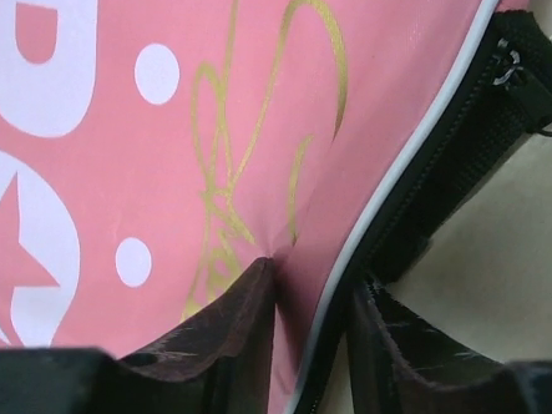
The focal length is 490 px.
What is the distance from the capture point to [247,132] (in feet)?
0.49

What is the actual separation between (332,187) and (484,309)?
0.194 feet

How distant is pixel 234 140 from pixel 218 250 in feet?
0.12

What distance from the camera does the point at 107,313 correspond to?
0.19 metres

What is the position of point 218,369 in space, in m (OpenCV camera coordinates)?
(-0.008, 0.022, 0.068)

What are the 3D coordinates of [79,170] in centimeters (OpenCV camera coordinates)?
(-7.4, -1.4, 19.2)

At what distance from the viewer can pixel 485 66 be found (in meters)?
0.10

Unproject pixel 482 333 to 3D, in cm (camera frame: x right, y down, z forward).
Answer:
(6.1, 3.7, 13.9)

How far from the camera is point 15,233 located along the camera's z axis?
0.21 metres

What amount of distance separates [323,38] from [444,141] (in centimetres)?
4.7

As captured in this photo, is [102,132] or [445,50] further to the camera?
[102,132]

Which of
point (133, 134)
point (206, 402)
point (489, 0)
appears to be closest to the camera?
point (206, 402)

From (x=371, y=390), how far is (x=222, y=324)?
30 mm

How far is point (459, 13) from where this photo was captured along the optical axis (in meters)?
0.10

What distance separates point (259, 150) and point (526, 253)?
8.1 cm

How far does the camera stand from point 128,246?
0.603 feet

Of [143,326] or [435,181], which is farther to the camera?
[143,326]

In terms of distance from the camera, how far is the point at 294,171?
0.14m

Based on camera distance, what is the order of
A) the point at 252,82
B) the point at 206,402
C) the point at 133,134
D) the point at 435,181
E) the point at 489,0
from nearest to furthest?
the point at 206,402
the point at 489,0
the point at 435,181
the point at 252,82
the point at 133,134

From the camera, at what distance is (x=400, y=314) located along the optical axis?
95mm

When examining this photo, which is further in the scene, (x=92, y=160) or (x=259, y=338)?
(x=92, y=160)

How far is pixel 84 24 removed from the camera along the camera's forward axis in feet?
0.58
